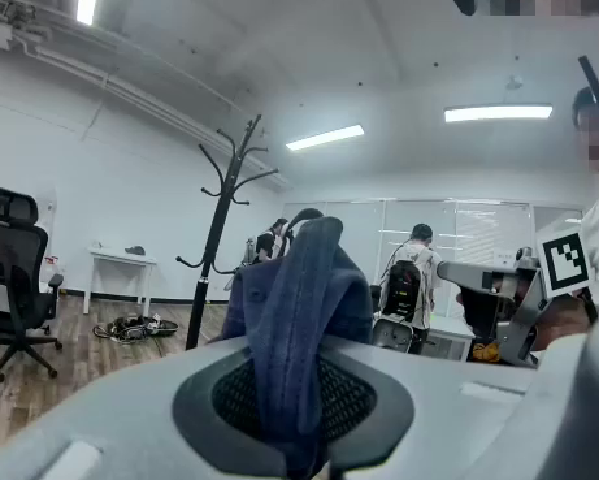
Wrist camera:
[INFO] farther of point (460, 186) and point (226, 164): Point (226, 164)
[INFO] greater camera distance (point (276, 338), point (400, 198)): Point (400, 198)
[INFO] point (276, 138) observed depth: 12.0 feet
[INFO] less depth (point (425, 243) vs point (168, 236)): Point (425, 243)
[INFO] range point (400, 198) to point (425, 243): 5.6 feet
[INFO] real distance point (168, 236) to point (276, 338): 11.1 feet
